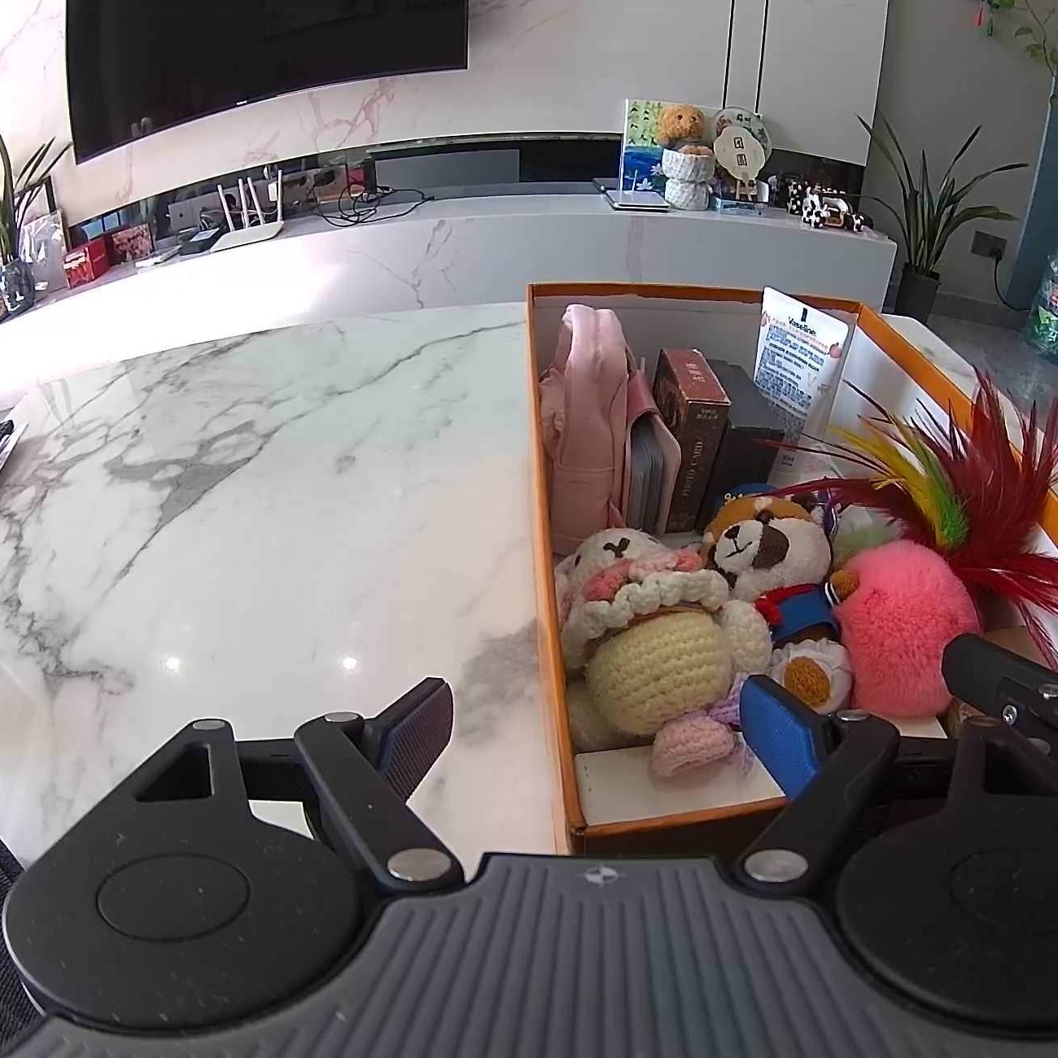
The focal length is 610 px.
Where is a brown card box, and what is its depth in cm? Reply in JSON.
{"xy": [688, 430], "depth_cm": 29.3}
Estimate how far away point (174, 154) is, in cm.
114.6
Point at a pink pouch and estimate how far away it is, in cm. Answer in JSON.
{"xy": [586, 423], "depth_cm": 26.8}
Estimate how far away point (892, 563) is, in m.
0.228
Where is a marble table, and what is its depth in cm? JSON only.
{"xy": [269, 488], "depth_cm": 36.3}
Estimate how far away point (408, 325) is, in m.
0.550
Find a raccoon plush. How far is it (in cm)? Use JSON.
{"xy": [768, 553], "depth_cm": 25.2}
